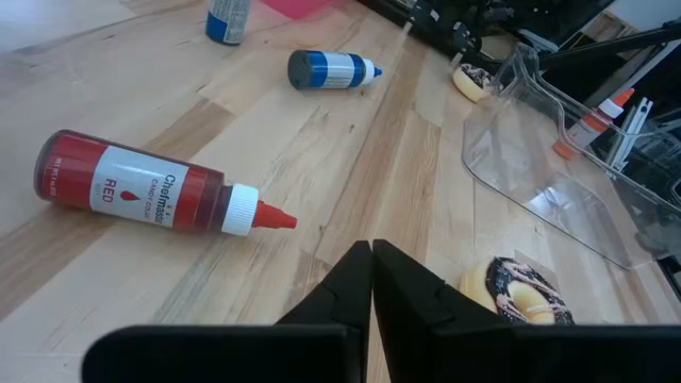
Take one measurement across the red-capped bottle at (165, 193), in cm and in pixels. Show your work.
Actual size ≈ 3.2 cm
Edges: (159, 224), (173, 160)
Size in the image = sqrt((173 - 159)^2 + (224 - 160)^2) = 66 px
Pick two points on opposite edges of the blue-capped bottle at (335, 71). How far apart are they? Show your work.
Actual size ≈ 3.3 cm
Edges: (335, 52), (335, 87)
Size in the image = 87 - 52 = 35 px
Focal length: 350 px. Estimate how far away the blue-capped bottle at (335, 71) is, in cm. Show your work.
Depth = focal length * actual size / size in the image = 350 * 3.3 / 35 = 33.0 cm
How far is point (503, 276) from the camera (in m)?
0.232
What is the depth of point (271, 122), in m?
0.283
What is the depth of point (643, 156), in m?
0.616
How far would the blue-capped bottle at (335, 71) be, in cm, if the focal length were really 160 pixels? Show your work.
Depth = focal length * actual size / size in the image = 160 * 3.3 / 35 = 15.1 cm
